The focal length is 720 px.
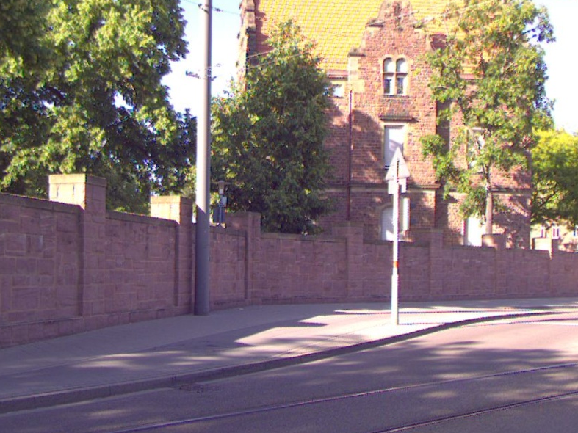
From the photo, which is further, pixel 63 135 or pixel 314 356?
pixel 63 135

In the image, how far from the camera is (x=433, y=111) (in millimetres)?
41790

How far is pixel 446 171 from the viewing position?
138ft

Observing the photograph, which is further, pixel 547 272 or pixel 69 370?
pixel 547 272

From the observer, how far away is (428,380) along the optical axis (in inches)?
372

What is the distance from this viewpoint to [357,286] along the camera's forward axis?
82.2 feet

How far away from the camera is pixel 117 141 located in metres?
32.5

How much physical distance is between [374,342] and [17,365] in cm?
713

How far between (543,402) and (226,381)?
3.61m

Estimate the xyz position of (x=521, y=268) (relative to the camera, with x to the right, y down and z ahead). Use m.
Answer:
(10.25, 2.31, 33.61)

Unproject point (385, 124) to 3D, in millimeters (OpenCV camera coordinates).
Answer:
(5708, -5300, 45019)

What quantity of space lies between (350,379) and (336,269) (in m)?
15.1

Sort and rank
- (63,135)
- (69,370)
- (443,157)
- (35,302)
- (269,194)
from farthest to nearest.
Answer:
(443,157)
(63,135)
(269,194)
(35,302)
(69,370)

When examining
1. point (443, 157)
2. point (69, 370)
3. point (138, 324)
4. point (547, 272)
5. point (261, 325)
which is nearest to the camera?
point (69, 370)

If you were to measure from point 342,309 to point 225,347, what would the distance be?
8.54m

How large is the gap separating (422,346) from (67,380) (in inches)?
277

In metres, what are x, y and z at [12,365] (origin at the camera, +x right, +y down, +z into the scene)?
(-3.47, 1.79, 8.68)

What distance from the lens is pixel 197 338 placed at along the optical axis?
1186 cm

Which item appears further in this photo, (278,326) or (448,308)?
(448,308)

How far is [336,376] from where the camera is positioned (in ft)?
31.3

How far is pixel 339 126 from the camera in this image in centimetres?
4495

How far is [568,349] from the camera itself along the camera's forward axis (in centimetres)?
1324

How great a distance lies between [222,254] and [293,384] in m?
10.9
